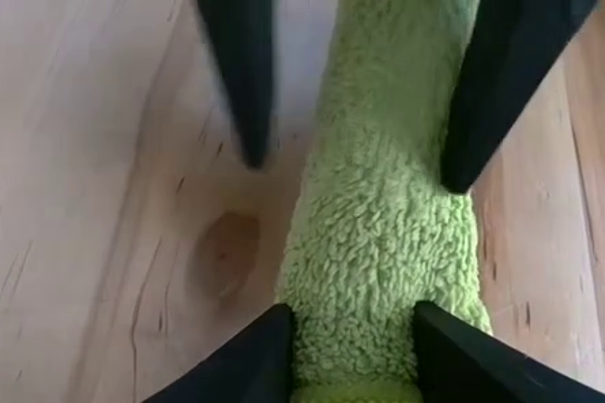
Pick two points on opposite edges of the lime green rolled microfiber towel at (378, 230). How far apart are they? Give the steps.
True size ~ 4.6 cm
Edges: (289, 234), (476, 227)
Size in pixels = sqrt((476 - 289)**2 + (234 - 227)**2) = 187 px
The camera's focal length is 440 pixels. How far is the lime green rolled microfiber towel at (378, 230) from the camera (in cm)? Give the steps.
Depth = focal length * true size / size in pixels = 440 * 4.6 / 187 = 10.8 cm
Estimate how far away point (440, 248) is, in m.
0.105
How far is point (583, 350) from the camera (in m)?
0.109
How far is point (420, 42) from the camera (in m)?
0.117
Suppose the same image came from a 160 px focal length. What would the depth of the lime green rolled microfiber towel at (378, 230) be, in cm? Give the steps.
Depth = focal length * true size / size in pixels = 160 * 4.6 / 187 = 3.9 cm
